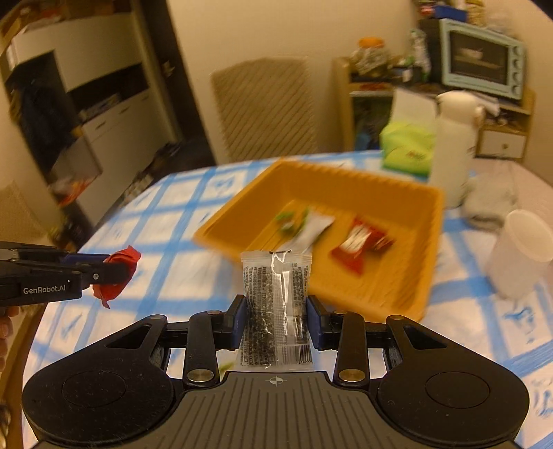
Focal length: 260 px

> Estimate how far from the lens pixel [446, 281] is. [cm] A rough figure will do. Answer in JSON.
{"result_cm": 27}
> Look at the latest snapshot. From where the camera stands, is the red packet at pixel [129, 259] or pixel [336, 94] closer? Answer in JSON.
{"result": "red packet at pixel [129, 259]"}
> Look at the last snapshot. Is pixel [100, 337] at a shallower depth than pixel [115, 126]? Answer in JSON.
{"result": true}
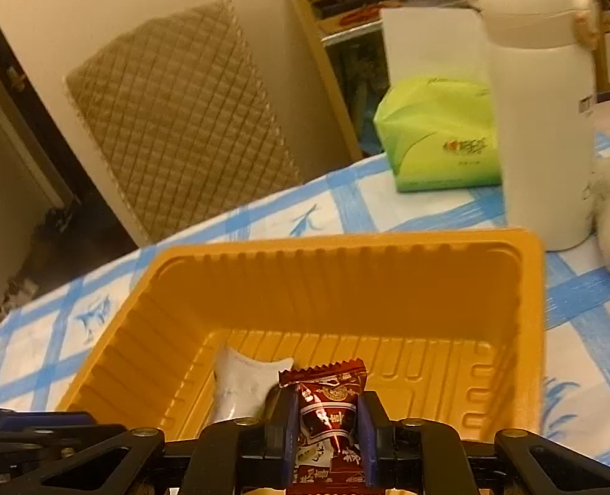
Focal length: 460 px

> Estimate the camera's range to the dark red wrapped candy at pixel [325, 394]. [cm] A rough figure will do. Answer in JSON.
{"result_cm": 13}
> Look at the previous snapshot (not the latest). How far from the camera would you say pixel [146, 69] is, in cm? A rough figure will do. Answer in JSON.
{"result_cm": 224}
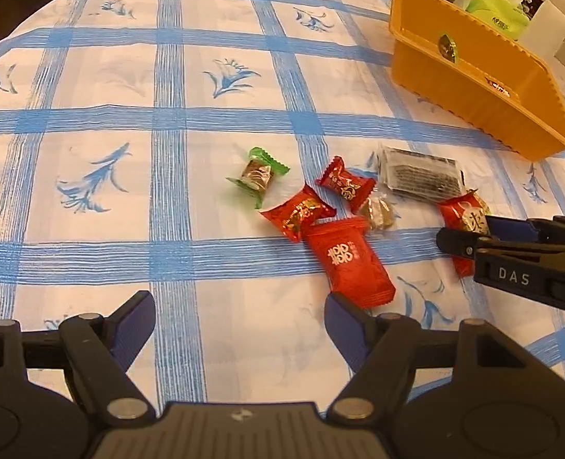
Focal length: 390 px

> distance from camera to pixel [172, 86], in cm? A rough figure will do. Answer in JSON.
{"result_cm": 30}
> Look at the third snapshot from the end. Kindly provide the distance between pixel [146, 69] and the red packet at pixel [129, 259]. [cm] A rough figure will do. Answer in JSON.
{"result_cm": 317}
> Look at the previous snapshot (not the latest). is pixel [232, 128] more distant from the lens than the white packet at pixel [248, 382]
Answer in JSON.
{"result": true}
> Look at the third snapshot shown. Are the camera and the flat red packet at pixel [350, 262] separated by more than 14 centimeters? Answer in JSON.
{"result": true}
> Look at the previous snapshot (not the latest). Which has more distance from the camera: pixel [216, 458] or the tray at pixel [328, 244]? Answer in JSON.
{"result": "tray at pixel [328, 244]"}
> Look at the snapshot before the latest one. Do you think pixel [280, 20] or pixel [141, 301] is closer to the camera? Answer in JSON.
{"result": "pixel [141, 301]"}
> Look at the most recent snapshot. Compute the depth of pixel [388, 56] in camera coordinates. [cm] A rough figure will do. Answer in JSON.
{"result_cm": 42}
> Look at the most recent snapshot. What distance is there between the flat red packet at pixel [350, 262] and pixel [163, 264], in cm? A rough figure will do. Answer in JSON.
{"result_cm": 11}
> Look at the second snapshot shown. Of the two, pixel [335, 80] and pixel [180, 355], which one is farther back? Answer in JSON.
{"result": "pixel [335, 80]"}
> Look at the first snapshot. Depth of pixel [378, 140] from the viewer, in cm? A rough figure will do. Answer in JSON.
{"result_cm": 101}
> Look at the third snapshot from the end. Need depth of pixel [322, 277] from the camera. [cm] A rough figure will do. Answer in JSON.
{"result_cm": 31}
